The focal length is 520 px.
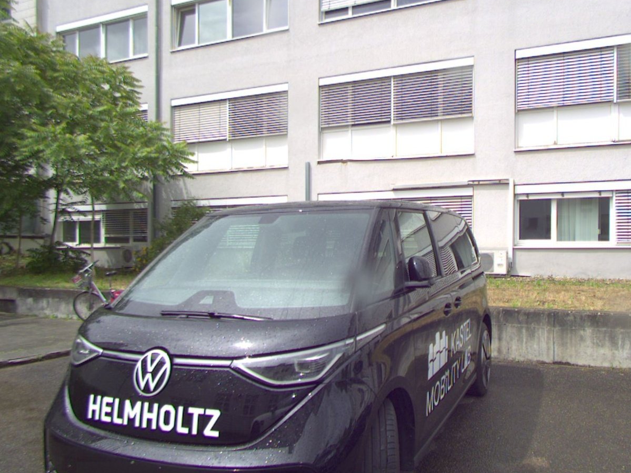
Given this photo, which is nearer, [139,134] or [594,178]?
[594,178]

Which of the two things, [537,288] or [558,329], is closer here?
[558,329]

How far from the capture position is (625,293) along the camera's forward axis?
7907 mm

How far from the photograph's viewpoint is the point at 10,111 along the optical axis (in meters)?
13.1

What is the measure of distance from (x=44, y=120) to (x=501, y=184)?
35.2 feet

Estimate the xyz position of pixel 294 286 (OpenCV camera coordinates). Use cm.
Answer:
(-17, 43, 468)

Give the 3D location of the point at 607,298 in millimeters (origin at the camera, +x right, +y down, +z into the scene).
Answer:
(4353, 884, 7405)

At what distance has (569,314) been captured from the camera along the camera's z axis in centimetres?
643

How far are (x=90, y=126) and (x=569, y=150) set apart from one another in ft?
37.7

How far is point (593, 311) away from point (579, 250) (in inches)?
218

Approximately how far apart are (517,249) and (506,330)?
5602mm

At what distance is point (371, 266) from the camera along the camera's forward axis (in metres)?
2.96

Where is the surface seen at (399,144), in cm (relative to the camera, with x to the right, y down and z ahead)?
(219, -229, 1346)

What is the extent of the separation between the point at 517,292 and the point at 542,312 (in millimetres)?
2128

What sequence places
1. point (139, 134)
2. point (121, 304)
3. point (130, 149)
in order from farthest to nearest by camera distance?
1. point (139, 134)
2. point (130, 149)
3. point (121, 304)

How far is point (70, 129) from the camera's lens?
13094mm

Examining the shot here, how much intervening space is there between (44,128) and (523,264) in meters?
10.8

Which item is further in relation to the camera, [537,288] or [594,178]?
[594,178]

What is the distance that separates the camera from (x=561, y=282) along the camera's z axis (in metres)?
10.3

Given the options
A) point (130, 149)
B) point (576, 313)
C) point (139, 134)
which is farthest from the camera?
point (139, 134)

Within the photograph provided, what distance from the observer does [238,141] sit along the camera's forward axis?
15917 millimetres

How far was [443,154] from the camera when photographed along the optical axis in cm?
1275

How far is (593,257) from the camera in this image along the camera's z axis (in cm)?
1109
